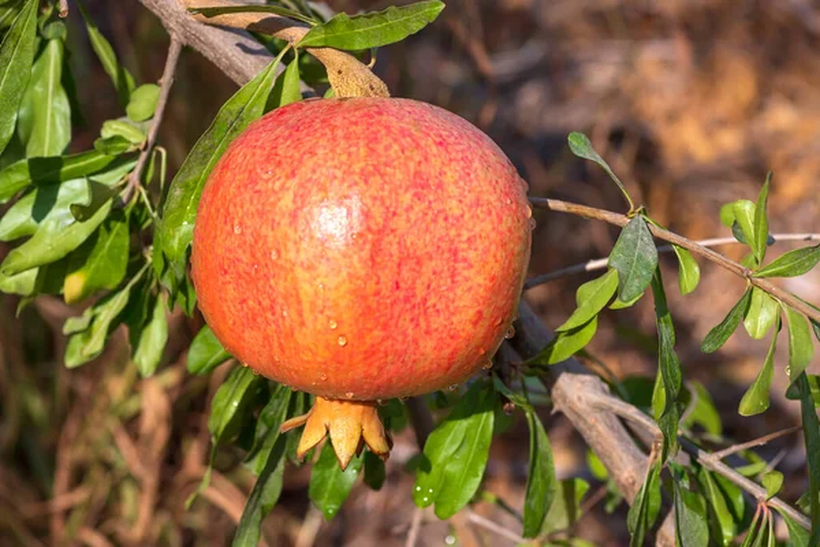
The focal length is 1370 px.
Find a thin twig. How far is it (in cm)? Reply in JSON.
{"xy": [156, 118], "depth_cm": 44.0}
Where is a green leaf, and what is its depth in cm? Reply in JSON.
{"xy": [204, 164], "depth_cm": 37.8}
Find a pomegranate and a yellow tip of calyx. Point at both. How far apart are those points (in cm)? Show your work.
Pomegranate: pixel (361, 255), depth ≈ 33.6 cm
Yellow tip of calyx: pixel (342, 428), depth ≈ 37.3 cm
Offset in the image plane ≈ 4.7 cm
Depth offset = 37.3 − 33.6 = 3.7 cm
Total distance = √(offset in the image plane² + depth offset²) = √(4.7² + 3.7²) = 6.0 cm
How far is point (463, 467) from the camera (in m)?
0.440
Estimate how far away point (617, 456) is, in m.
0.439
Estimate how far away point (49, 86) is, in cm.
47.5
